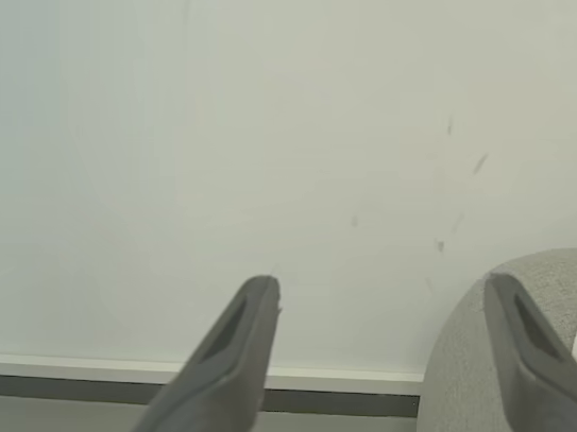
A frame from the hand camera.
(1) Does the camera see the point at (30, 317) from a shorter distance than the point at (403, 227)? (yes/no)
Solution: no
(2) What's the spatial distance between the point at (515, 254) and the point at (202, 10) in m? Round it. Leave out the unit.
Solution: 0.37
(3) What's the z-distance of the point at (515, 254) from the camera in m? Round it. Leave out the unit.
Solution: 0.50
